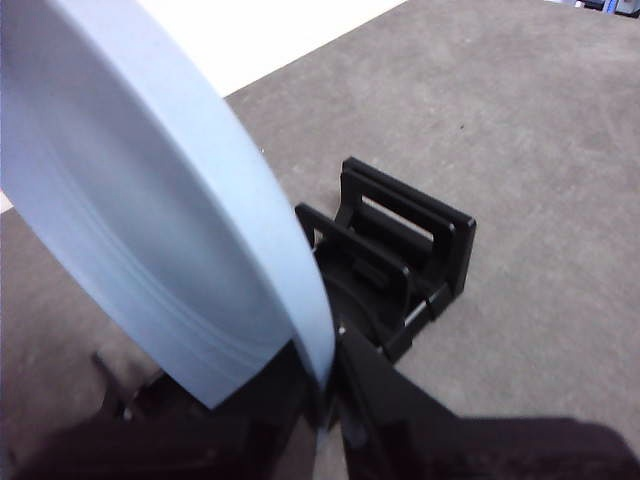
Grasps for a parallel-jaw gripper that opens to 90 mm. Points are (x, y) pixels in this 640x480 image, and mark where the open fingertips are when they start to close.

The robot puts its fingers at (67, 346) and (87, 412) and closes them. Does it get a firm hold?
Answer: No

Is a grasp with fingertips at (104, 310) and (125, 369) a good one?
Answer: No

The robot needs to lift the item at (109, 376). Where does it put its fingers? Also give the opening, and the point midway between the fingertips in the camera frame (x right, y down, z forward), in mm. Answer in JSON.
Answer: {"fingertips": [[107, 416], [149, 380]], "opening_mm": 30, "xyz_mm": [-122, 97, 281]}

